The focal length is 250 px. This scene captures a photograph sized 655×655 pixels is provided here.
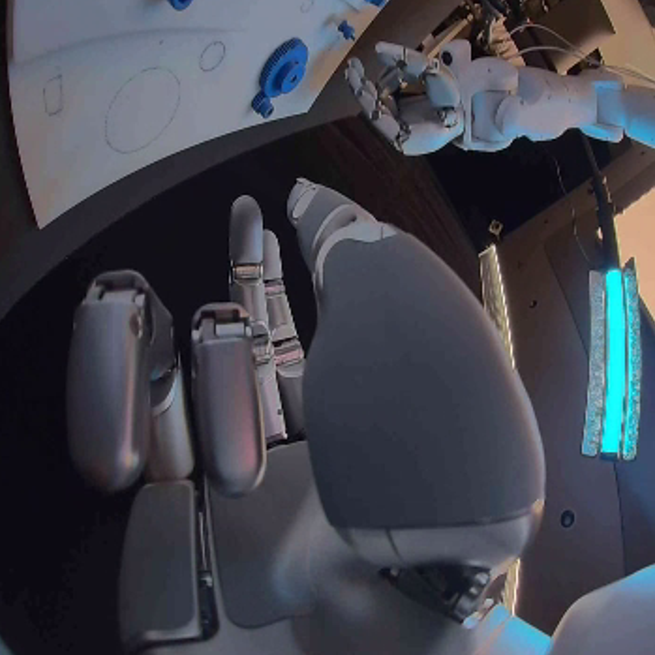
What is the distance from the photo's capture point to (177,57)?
4.46 inches

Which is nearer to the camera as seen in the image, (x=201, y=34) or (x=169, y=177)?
(x=201, y=34)

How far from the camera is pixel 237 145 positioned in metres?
0.321

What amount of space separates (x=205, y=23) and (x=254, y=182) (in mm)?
275

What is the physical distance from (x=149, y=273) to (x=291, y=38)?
25.7cm

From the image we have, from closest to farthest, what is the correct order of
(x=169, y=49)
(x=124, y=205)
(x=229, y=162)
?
(x=169, y=49) → (x=124, y=205) → (x=229, y=162)

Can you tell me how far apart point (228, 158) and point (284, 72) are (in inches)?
6.50

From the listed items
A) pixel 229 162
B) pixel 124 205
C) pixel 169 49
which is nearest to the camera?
pixel 169 49

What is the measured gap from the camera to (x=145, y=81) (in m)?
0.109

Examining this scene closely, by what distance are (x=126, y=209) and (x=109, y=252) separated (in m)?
0.042

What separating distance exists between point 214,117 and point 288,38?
0.316 feet

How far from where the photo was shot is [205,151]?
268 mm

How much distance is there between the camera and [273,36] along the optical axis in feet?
0.528

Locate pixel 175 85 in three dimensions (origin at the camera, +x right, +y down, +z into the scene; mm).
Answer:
(-116, -141, 133)

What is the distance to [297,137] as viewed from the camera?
0.452m

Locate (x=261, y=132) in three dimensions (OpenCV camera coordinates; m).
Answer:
(-0.108, -0.248, 0.348)

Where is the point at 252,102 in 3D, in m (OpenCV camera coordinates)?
(-0.085, -0.196, 0.225)

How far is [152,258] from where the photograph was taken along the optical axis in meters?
0.253

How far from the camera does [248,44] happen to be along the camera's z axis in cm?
15.1

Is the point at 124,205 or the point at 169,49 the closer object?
the point at 169,49

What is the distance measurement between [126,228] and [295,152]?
1.114 feet

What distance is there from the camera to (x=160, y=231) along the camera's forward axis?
0.257 m
